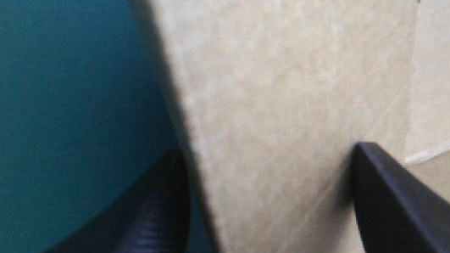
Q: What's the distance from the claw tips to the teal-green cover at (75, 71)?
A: 142 mm.
